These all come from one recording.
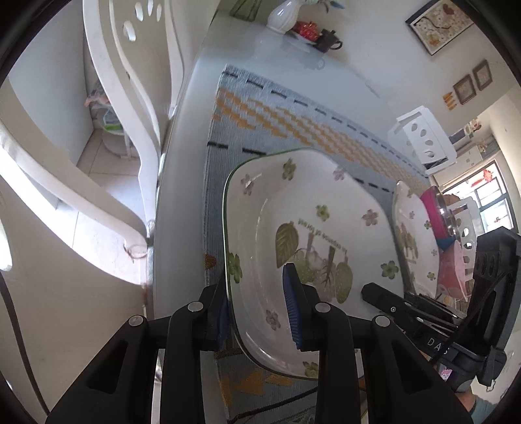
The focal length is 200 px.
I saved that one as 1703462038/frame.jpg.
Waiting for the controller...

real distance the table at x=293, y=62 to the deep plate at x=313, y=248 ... 423 mm
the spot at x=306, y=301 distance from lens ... 82 mm
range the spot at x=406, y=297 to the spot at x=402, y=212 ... 169 mm
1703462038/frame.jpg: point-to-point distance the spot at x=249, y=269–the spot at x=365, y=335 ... 75 mm
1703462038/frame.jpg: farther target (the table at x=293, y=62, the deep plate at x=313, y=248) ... the table
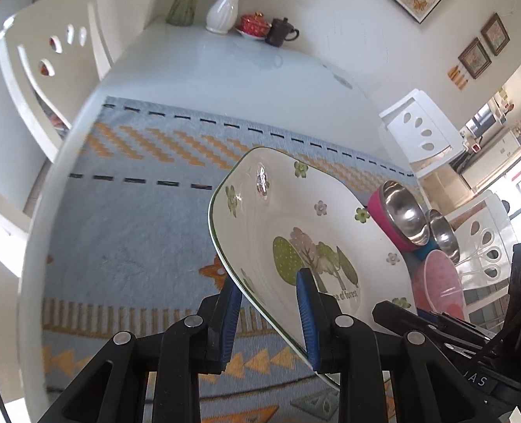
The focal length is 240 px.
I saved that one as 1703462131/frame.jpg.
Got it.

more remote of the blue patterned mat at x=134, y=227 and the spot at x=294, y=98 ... the spot at x=294, y=98
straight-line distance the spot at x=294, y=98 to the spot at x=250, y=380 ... 525 mm
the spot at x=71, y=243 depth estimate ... 180 mm
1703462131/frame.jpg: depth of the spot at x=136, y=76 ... 341 mm
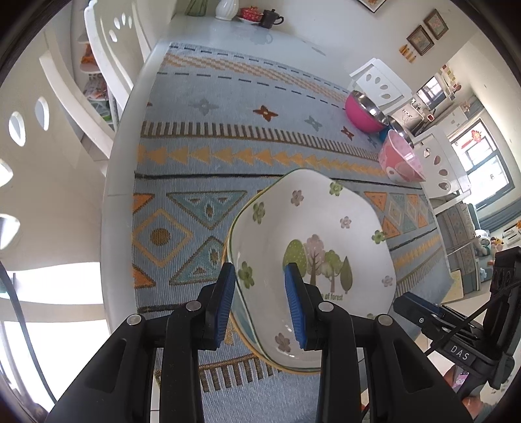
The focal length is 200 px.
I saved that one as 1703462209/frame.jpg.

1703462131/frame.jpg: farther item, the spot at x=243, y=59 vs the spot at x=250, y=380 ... the spot at x=243, y=59
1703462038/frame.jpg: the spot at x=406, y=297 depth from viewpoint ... 153 mm
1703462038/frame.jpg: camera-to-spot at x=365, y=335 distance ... 61 mm
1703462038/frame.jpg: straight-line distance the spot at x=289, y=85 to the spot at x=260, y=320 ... 331 mm
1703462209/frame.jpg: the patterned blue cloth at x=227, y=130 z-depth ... 247 mm
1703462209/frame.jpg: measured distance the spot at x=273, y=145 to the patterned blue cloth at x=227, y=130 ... 66 mm
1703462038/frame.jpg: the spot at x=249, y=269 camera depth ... 117 mm
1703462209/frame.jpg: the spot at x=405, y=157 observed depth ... 390 mm
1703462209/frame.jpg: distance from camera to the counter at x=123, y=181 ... 169 mm
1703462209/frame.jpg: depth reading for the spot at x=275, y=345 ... 122 mm
